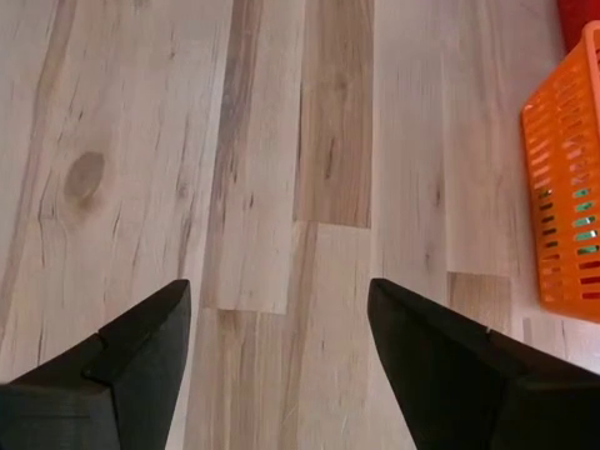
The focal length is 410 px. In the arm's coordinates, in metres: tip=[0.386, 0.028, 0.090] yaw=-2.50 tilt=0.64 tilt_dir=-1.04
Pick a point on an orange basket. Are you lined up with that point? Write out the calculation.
Orange basket: at (580, 116)
Where the gripper would land, going straight down: (252, 315)
Gap right in the picture ≈ 0.159 m
Gap up in the picture ≈ 0.095 m
Picture right, in the arm's axes = (cos(yaw), sin(yaw)) = (cos(-2.50), sin(-2.50)) = (-0.801, -0.598)
Picture up, in the arm's axes = (-sin(yaw), cos(yaw)) = (0.598, -0.801)
Move = gap right × picture right + gap up × picture up = 0.159 × (-0.801, -0.598) + 0.095 × (0.598, -0.801) = (-0.071, -0.171) m
New position = tip + move = (0.386, 0.028) + (-0.071, -0.171) = (0.315, -0.143) m
Length of the move = √((-0.071)² + (-0.171)²) = 0.185 m
Lined up (within 0.02 m)? 0.185 ≥ 0.02, so no
